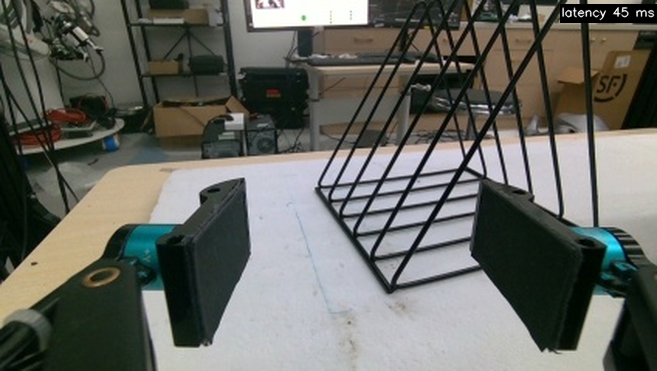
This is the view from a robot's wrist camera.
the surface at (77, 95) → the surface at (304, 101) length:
6 feet
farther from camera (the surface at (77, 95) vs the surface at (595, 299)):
the surface at (77, 95)
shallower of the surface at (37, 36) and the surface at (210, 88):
the surface at (37, 36)
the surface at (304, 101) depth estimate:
9 feet
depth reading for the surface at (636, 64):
8 feet
